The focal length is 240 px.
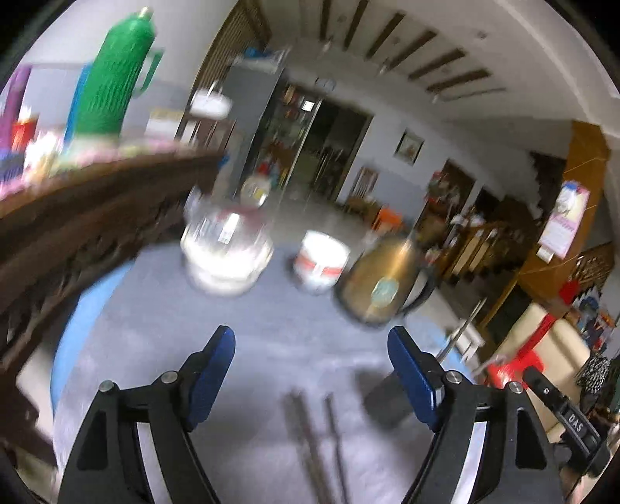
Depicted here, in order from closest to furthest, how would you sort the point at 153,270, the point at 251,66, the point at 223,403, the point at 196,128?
1. the point at 223,403
2. the point at 153,270
3. the point at 196,128
4. the point at 251,66

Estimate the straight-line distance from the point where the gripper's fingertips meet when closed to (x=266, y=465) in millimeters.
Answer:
213

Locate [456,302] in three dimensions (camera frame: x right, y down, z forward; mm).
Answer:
(1812, 453, 2506)

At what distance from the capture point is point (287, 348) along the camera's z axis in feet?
1.26

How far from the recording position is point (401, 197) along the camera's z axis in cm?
443.0

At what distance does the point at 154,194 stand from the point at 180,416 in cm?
52.1

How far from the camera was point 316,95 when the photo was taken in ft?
11.71

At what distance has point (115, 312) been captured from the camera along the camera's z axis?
0.28m

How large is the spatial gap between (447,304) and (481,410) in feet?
9.99

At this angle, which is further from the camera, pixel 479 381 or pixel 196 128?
pixel 479 381

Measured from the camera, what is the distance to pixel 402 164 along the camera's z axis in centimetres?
412.5

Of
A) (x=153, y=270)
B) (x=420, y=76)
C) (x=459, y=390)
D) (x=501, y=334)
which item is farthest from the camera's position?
(x=420, y=76)

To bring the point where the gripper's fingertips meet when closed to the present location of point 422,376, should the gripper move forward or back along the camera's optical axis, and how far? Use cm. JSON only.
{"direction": "back", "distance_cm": 5.7}

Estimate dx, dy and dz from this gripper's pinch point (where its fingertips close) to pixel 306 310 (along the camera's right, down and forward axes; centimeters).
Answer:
(-0.5, 5.8, 36.0)

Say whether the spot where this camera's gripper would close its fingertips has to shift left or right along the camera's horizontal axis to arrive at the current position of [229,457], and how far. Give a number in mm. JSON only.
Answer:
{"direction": "left", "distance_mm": 89}

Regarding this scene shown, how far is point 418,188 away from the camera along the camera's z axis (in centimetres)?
433.2

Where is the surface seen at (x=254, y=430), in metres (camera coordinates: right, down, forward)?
(-0.067, 0.201, 0.238)

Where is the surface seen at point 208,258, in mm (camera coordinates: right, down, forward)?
(-164, -13, 369)

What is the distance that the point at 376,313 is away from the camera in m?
0.50

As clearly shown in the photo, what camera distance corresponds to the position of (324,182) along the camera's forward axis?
4709 mm

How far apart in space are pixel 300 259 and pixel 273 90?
2.52m

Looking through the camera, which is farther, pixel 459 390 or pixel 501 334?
pixel 501 334

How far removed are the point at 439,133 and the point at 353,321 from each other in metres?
4.93

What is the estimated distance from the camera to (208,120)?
1183mm

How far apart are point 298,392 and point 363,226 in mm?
4048

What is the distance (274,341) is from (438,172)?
509.3cm

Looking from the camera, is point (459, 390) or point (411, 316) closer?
point (459, 390)
